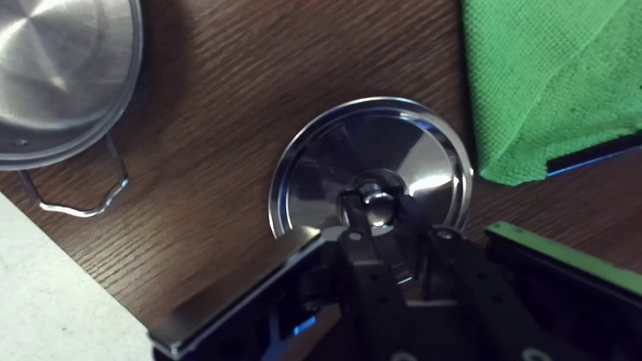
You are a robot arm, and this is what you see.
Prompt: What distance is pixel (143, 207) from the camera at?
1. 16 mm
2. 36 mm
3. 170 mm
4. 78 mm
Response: 3.

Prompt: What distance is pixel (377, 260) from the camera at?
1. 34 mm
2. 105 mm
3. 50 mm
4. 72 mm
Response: 2.

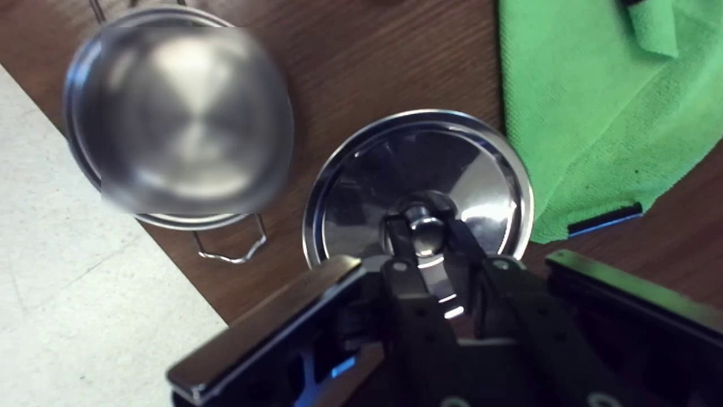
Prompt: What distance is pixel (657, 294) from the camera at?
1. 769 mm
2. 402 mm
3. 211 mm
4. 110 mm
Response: 4.

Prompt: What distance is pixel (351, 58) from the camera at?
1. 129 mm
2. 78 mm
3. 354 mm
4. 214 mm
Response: 4.

